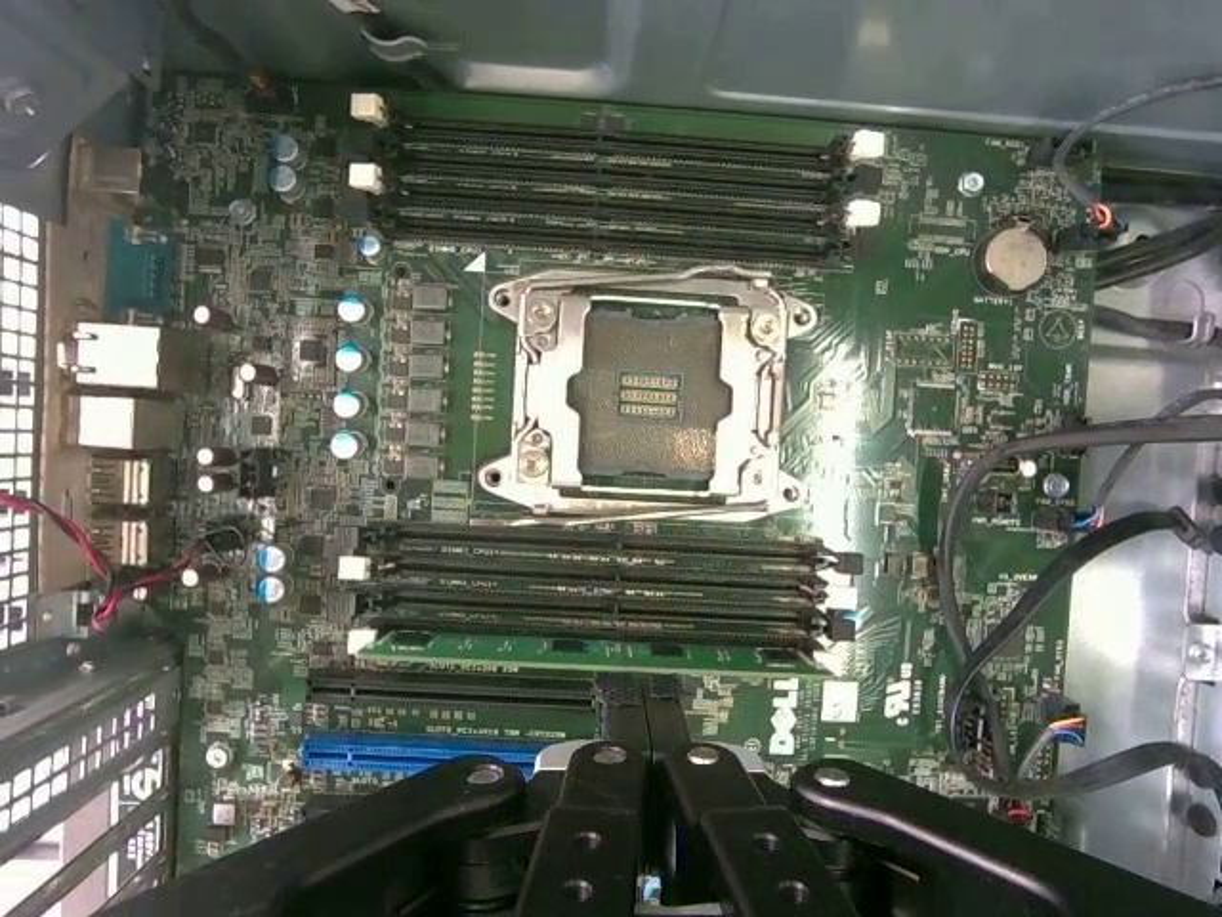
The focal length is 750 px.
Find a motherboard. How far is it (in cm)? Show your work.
Location: (579, 402)
Endpoints: (96, 468), (938, 516)
Apparent size = √((938 - 96)² + (516 - 468)²) = 843 px
Real size ≈ 25.9 cm
Depth = focal length · real size / apparent size = 750 · 25.9 / 843 = 23.0 cm
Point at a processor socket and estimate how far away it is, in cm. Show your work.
Location: (646, 373)
Endpoints: (513, 391), (781, 395)
Apparent size = √((781 - 513)² + (395 - 391)²) = 268 px
Real size ≈ 8.4 cm
Depth = focal length · real size / apparent size = 750 · 8.4 / 268 = 23.5 cm
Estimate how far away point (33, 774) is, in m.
0.17
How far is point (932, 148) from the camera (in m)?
0.24
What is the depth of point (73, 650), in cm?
21.4
